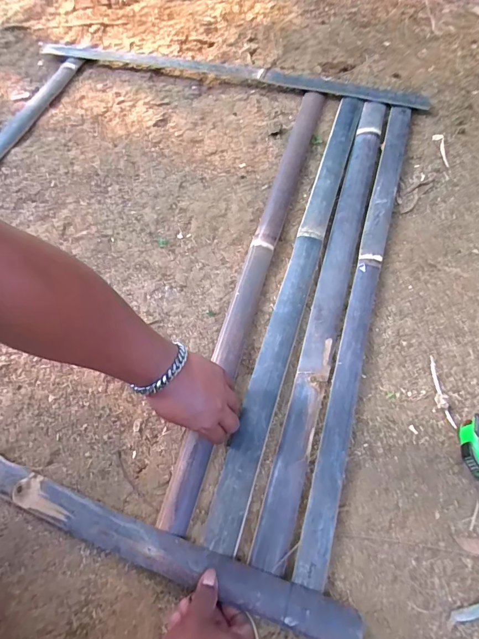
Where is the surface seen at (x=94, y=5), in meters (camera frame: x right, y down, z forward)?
(-0.390, -0.843, 0.989)

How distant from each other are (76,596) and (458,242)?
2.427 ft

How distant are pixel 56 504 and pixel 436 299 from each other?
601 mm

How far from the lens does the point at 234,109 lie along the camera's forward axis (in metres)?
0.77

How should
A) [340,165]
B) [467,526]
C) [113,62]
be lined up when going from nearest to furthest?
[467,526], [340,165], [113,62]

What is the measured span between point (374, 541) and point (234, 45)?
40.51 inches

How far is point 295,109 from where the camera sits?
75.9cm

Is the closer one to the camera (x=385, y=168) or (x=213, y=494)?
(x=213, y=494)

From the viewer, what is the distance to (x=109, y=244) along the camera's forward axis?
63.7cm

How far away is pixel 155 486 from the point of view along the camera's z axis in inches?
18.83

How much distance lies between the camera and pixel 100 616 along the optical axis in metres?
0.42

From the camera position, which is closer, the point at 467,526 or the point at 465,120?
the point at 467,526

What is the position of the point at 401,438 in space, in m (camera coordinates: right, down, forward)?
(0.213, 0.156, 0.485)

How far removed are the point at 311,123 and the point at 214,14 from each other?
48.3cm

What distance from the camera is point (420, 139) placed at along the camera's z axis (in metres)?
0.70

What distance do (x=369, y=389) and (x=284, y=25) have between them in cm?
89.2

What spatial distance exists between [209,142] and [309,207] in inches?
10.62

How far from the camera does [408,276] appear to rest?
58.8cm

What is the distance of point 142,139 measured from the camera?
0.75 metres

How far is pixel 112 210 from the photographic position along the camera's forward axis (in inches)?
26.31

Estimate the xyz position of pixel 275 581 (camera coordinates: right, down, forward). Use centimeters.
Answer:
(4.1, 29.6, 41.6)

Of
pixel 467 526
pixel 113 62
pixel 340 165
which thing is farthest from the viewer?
pixel 113 62

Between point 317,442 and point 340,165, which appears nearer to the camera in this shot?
point 317,442
